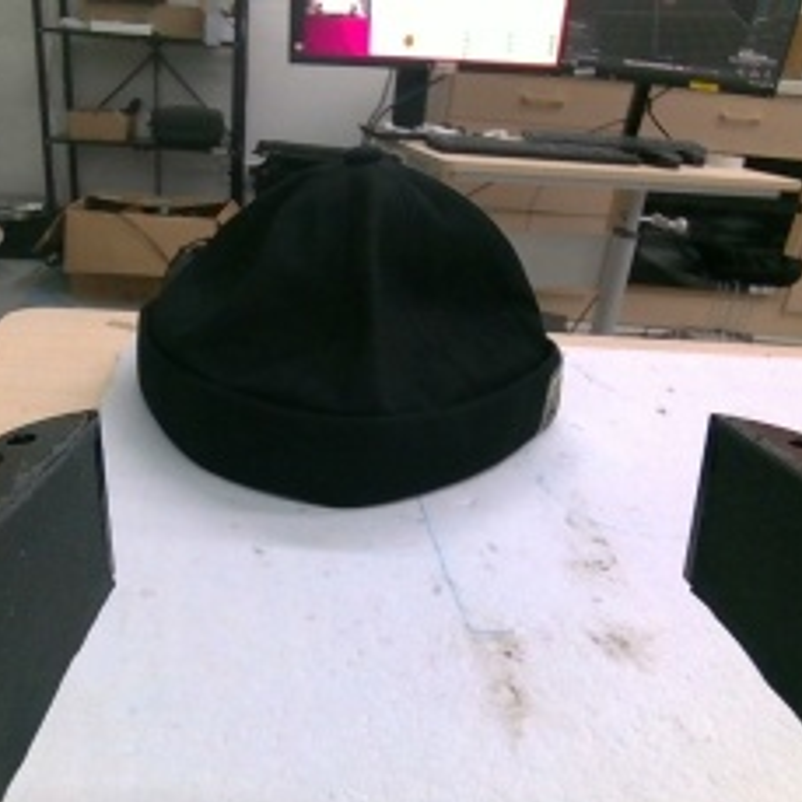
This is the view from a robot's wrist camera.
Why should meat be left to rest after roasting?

Resting helps the meat keep its juices when it is cut.

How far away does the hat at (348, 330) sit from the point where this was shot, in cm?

Around 28.4 cm.

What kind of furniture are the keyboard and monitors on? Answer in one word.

Desk

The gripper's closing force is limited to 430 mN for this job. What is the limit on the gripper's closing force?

430 mN

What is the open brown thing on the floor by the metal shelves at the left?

It is a cardboard box.

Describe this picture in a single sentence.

A black brimless cap rests on a stained white surface between two dark gripper jaws, with a desk, monitors and shelves in the background.

